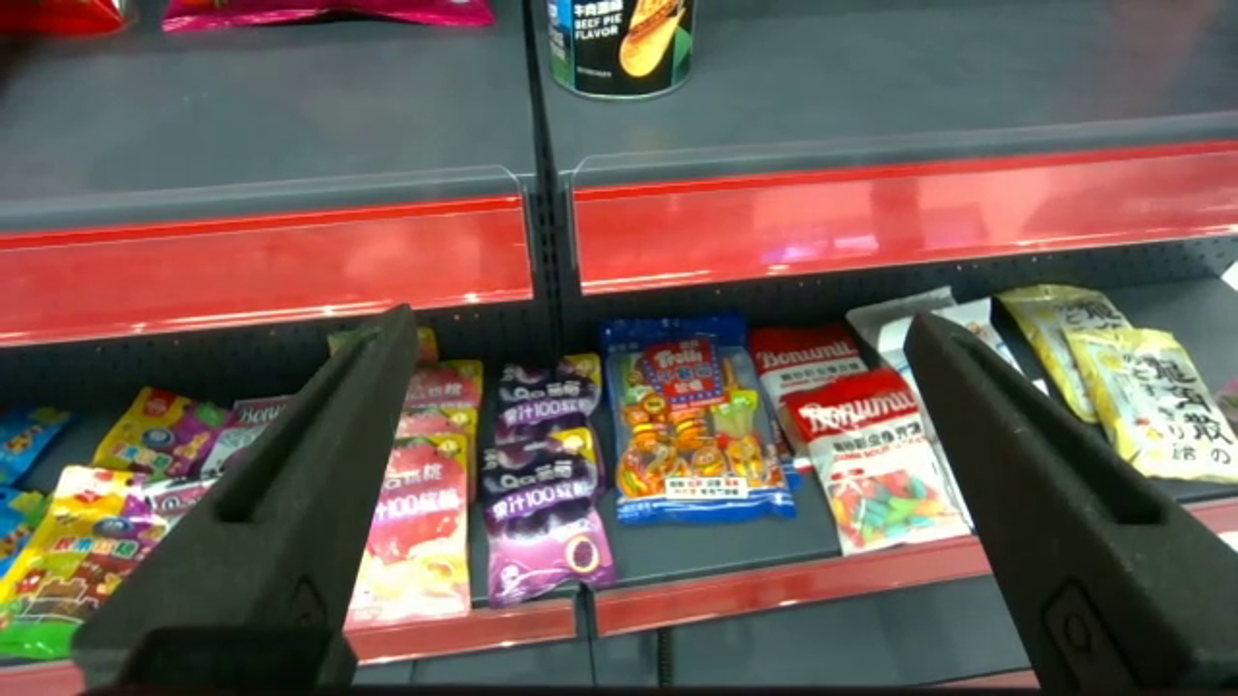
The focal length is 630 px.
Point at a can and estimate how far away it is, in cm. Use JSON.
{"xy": [621, 39], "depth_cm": 25.8}
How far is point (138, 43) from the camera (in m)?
0.33
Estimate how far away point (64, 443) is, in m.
0.64
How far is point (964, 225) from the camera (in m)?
0.25
